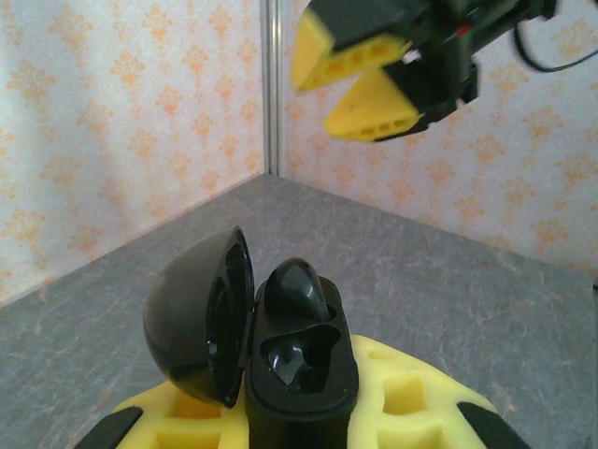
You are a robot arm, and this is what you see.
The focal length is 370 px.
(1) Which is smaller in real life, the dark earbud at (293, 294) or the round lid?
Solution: The dark earbud.
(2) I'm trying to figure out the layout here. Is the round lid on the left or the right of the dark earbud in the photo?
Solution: Left.
